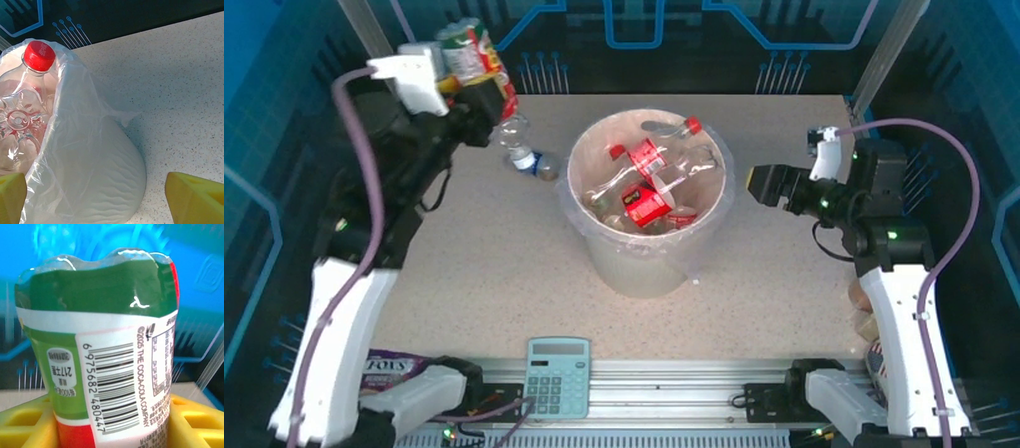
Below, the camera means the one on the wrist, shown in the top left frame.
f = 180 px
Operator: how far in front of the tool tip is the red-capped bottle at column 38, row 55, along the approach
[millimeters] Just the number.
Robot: 122
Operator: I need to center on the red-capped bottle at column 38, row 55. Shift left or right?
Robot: left
